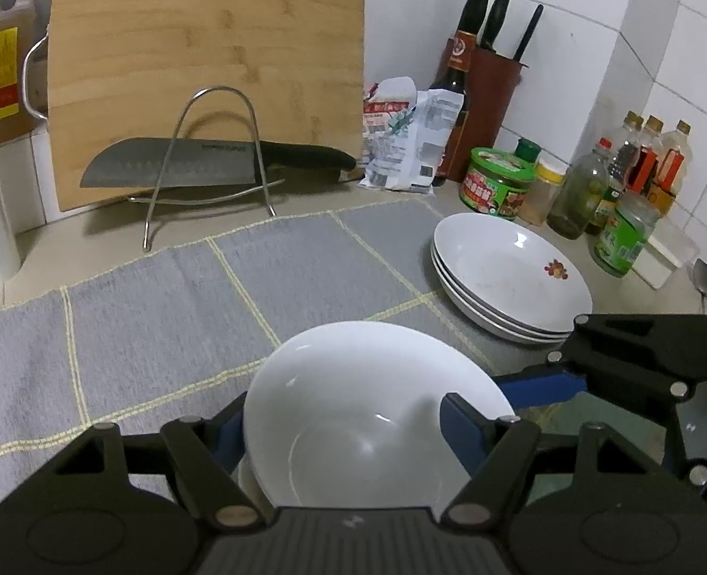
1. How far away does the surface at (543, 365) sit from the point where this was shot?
roughly 15.7 cm
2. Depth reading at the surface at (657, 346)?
roughly 12.4 cm
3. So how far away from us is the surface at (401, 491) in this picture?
roughly 15.9 cm
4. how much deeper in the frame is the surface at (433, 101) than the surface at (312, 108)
roughly 6.8 cm
